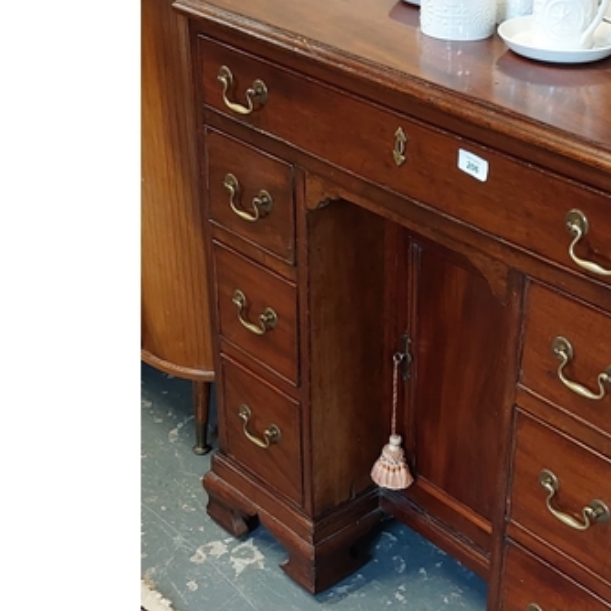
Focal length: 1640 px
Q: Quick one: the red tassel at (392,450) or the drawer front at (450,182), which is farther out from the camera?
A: The red tassel
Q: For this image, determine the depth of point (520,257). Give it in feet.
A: Approximately 5.7 ft
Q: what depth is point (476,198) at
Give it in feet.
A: Approximately 5.7 ft
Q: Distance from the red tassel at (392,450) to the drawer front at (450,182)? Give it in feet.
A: Approximately 2.0 ft
